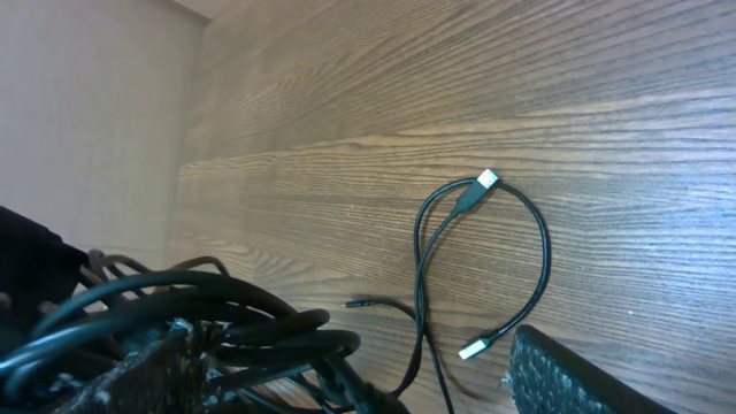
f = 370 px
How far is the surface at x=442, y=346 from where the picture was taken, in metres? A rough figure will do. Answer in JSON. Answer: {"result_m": 0.33}
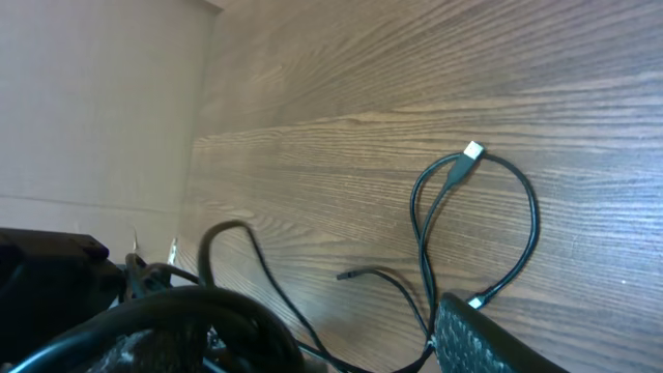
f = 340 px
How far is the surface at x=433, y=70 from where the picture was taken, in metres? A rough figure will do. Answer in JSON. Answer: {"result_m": 0.36}
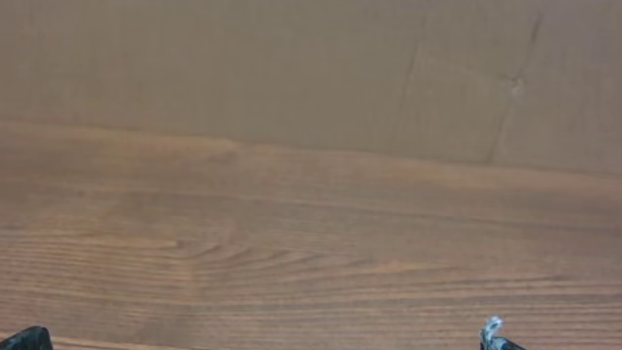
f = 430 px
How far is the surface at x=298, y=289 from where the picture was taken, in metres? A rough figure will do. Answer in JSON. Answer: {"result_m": 0.35}
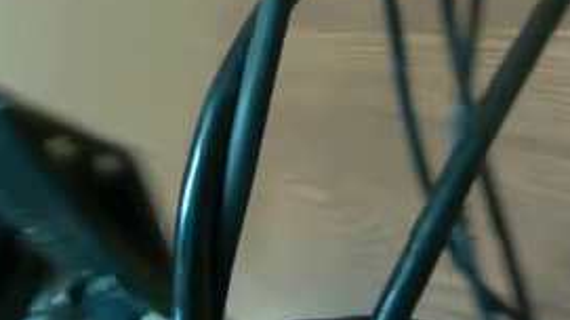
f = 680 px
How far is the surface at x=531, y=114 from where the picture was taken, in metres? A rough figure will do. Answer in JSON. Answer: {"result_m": 0.46}
